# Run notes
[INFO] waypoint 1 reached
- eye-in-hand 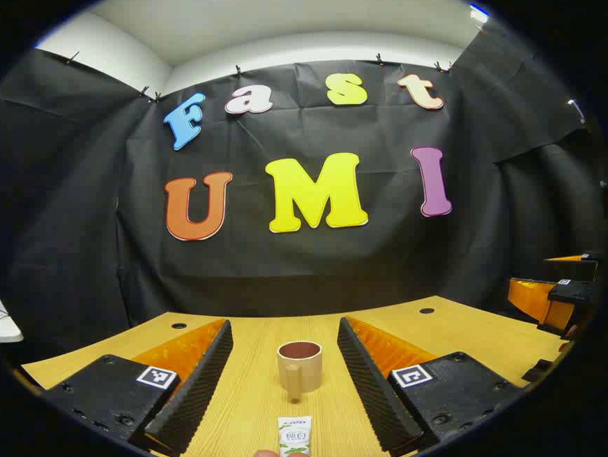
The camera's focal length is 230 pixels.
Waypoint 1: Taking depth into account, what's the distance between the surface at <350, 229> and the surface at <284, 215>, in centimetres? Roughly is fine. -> 23 centimetres
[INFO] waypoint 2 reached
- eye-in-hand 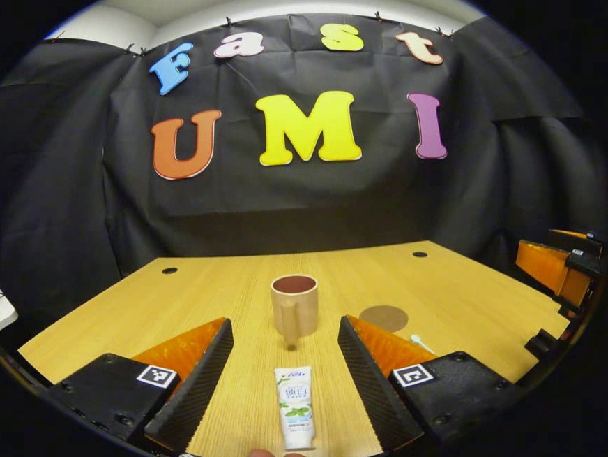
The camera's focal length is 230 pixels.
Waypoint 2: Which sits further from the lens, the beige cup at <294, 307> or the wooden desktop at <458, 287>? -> The wooden desktop
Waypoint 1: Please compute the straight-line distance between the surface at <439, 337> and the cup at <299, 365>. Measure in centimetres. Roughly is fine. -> 33 centimetres
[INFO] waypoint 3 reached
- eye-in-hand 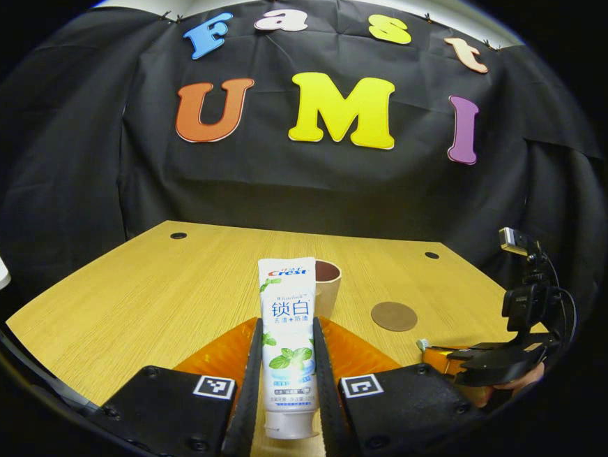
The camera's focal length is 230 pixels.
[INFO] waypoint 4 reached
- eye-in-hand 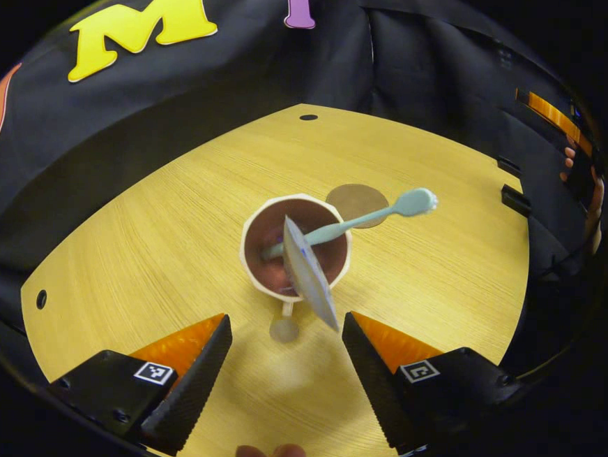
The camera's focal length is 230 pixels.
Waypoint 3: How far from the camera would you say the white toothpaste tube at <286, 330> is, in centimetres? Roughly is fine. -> 12 centimetres
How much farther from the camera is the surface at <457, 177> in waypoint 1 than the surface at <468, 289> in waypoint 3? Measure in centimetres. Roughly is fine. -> 33 centimetres
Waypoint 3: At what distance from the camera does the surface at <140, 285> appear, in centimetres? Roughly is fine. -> 32 centimetres
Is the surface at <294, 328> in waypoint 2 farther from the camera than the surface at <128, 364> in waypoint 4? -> Yes
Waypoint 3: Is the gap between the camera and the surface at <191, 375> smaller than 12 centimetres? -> Yes
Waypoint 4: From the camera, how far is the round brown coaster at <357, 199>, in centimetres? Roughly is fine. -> 29 centimetres
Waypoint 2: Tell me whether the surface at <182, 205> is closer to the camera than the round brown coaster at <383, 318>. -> No
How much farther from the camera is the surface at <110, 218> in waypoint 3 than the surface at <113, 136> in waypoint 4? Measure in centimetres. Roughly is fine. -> 33 centimetres
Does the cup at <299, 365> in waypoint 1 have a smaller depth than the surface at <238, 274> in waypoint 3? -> Yes
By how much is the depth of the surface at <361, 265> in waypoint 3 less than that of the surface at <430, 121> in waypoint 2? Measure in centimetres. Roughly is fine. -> 15 centimetres
